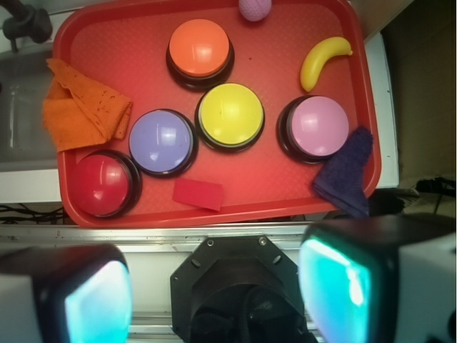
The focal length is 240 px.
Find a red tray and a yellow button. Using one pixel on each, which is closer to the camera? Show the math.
Red tray: pixel (285, 196), depth ≈ 30.1 cm
Yellow button: pixel (230, 114), depth ≈ 27.0 cm
Depths: 27.0 < 30.1
Closer to the camera: yellow button
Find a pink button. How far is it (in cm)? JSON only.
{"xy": [318, 126], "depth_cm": 26.9}
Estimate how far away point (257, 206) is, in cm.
29.5
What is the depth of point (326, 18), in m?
0.311
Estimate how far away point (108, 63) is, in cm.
30.4
